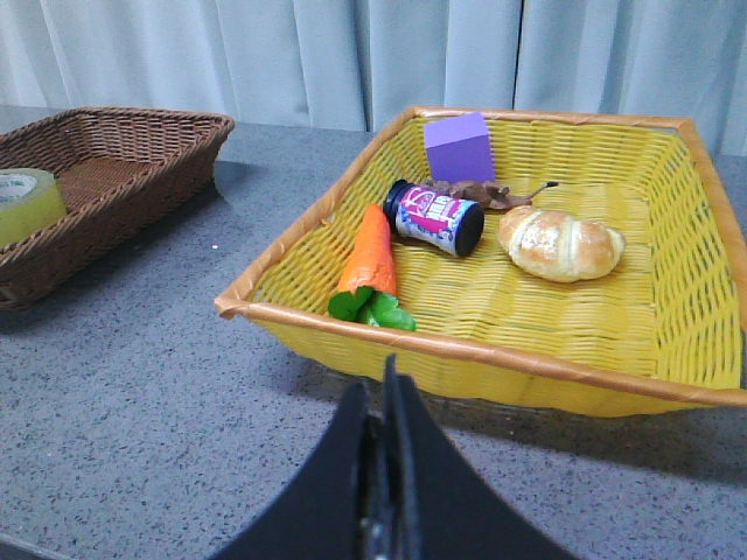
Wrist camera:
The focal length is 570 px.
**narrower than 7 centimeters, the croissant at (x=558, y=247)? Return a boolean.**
True

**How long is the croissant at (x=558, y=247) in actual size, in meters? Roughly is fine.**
0.09

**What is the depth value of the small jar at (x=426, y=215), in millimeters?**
479

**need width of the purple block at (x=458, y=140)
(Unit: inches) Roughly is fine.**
2

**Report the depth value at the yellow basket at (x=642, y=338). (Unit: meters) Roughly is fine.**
0.39

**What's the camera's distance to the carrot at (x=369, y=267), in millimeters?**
400

